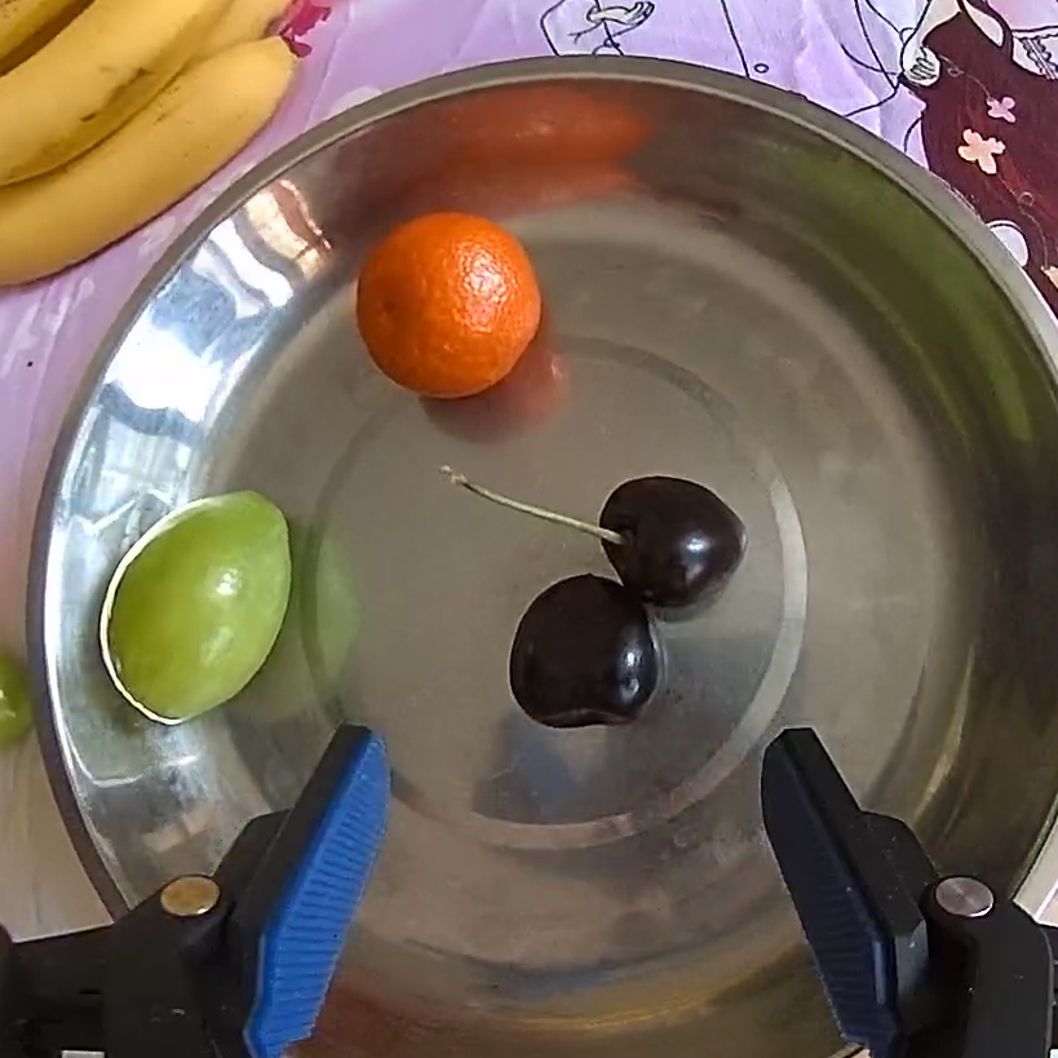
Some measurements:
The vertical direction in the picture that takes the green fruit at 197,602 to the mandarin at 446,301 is up.
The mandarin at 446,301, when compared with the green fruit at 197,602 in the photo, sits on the right.
